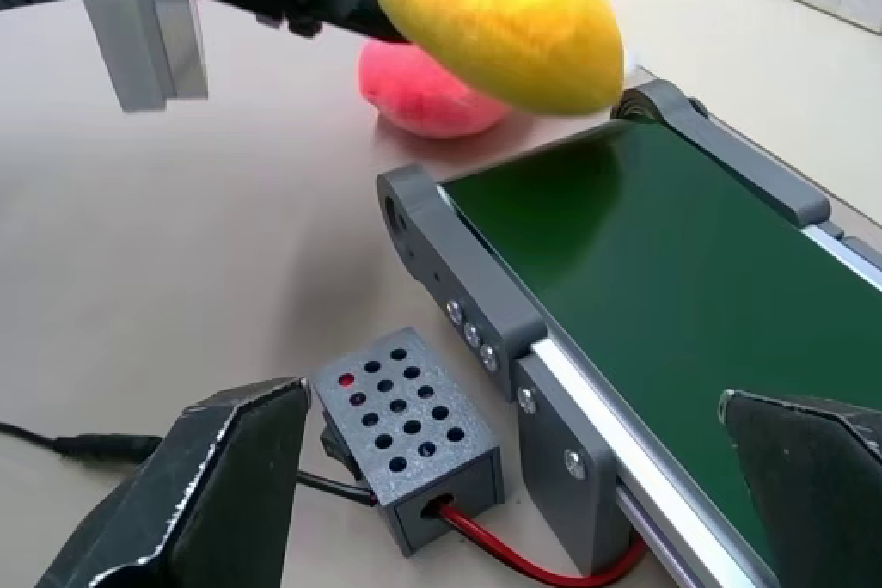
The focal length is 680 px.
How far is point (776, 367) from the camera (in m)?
0.175
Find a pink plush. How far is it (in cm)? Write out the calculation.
Position in the image: (427, 86)
Edge pixels: (359, 56), (477, 133)
Apparent size = sqrt((477 - 359)**2 + (133 - 56)**2) = 141 px
Physical size ~ 7.1 cm
Depth = focal length * physical size / apparent size = 680 * 7.1 / 141 = 34.2 cm
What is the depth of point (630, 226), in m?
0.219
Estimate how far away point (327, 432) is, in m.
0.216
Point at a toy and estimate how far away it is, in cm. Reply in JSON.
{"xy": [501, 21], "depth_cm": 21.0}
